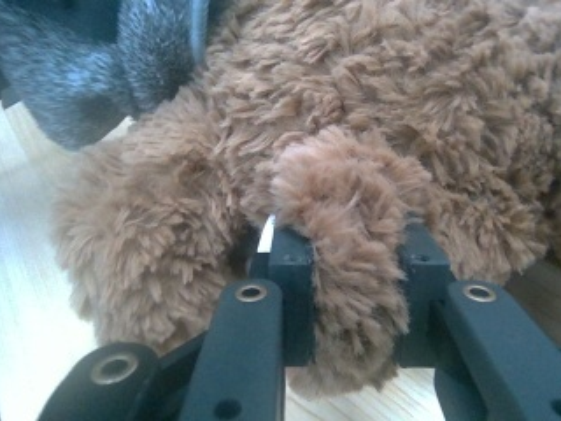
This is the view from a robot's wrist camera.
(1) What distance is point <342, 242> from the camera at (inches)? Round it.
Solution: 3 inches.
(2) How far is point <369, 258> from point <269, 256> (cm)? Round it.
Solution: About 2 centimetres.
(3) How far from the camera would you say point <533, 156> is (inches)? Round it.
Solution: It's roughly 4 inches from the lens.
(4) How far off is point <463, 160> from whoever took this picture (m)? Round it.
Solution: Roughly 0.10 metres.
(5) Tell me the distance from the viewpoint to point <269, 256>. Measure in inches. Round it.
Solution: The camera is 3 inches from point <269, 256>.
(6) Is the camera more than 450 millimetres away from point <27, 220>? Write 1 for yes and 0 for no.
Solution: 0
